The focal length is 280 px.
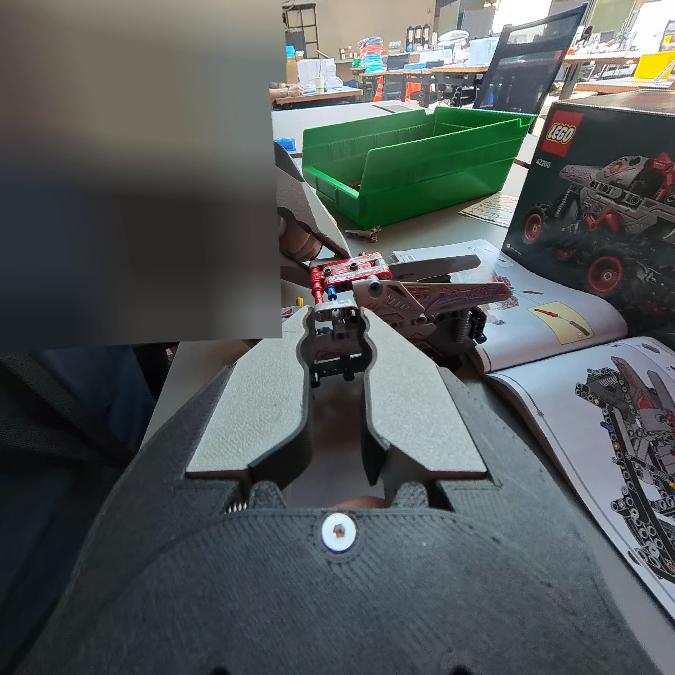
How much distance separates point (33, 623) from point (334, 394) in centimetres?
21.8

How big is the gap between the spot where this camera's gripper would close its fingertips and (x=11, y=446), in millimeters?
234

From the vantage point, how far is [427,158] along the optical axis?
37.0cm

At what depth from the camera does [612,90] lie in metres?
1.534

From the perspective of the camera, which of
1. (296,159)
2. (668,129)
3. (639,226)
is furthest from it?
(296,159)

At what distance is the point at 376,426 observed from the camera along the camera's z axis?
0.242 ft

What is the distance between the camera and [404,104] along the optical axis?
1.443 meters

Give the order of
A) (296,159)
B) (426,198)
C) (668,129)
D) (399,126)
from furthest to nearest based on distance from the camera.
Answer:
(296,159)
(399,126)
(426,198)
(668,129)

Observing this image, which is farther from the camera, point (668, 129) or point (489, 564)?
point (668, 129)

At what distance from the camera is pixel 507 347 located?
0.711ft

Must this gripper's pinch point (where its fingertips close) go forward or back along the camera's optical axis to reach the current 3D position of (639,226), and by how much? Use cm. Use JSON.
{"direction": "forward", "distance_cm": 4.9}

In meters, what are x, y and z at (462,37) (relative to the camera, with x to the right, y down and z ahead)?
(1.874, -4.516, 4.257)

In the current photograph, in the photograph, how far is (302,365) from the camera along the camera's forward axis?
98mm

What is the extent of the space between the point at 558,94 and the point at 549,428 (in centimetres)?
606.2

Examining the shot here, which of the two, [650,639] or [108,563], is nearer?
[108,563]

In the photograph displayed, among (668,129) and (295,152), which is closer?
(668,129)

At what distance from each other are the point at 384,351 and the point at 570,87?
5.893 metres

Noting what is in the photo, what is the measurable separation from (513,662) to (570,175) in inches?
12.73

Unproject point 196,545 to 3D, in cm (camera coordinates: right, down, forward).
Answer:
(-2.4, 3.5, 4.8)

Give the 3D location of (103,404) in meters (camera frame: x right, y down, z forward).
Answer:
(-0.219, 0.063, 0.265)

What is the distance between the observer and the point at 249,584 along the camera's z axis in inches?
1.72

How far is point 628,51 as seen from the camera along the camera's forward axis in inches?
125.69

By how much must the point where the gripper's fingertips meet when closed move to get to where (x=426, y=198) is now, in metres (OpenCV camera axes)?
(0.130, -0.189, 0.262)

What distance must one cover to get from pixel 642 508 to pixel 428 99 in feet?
16.986

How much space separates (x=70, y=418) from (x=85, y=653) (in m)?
0.262

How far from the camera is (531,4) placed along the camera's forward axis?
11.185 feet

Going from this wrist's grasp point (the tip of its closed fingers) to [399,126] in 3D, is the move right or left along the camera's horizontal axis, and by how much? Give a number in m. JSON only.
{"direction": "right", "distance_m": 0.116}
